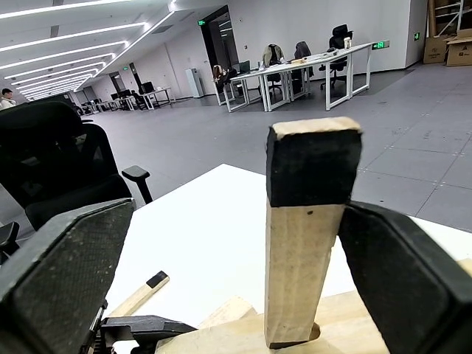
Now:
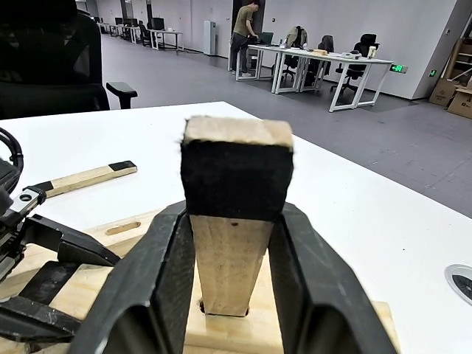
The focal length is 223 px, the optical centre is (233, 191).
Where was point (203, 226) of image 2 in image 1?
moved
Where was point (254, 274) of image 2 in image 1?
on the gripper
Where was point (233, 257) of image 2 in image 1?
moved
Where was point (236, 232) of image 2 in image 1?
moved
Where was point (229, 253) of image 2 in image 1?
moved
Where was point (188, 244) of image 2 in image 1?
on the gripper
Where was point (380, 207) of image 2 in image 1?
hidden
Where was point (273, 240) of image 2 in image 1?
on the gripper
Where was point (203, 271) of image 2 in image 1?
on the gripper
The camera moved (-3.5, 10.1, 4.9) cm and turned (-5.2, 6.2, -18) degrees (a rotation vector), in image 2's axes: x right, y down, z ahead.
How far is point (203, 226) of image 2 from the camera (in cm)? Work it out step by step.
Same point in image 1: it moved, so can't triangulate
Depth ≈ 7.9 cm
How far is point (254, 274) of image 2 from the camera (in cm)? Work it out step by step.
Same point in image 1: it moves with the camera, so can't triangulate
Depth ≈ 9.7 cm
